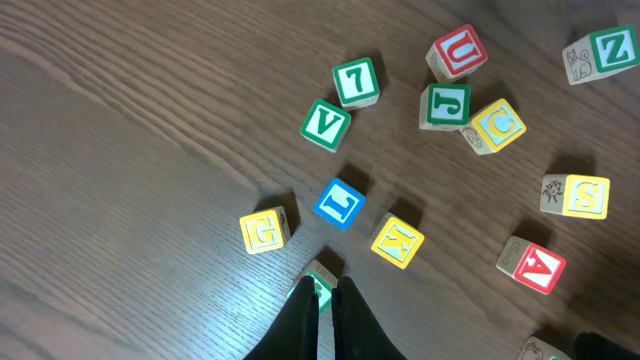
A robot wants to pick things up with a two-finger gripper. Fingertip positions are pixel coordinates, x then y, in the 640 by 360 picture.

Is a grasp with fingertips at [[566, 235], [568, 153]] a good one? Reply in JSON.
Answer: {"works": true}

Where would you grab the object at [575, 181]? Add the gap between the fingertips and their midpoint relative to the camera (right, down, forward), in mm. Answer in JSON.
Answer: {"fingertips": [[514, 180], [615, 213]], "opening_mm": 80, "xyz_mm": [191, 13, 254]}

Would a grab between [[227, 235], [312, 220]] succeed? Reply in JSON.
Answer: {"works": true}

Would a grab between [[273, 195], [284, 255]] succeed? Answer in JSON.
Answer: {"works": true}

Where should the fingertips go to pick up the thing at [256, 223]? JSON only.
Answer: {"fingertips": [[240, 233], [299, 219]]}

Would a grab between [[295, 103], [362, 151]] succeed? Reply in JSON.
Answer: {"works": true}

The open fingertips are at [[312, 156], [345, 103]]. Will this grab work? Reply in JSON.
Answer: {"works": false, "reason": "blocked"}

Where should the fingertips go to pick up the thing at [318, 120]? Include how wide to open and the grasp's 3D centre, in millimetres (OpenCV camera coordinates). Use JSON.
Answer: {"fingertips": [[299, 114], [356, 142]], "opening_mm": 53, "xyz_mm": [4, -43, 270]}

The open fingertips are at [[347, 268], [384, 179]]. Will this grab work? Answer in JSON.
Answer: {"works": false, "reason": "slips"}

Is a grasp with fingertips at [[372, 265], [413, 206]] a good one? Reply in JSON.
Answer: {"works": true}

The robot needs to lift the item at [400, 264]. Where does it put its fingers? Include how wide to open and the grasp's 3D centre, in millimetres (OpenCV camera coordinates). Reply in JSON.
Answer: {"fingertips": [[365, 219], [421, 253]], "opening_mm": 53, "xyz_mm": [58, 46, 266]}

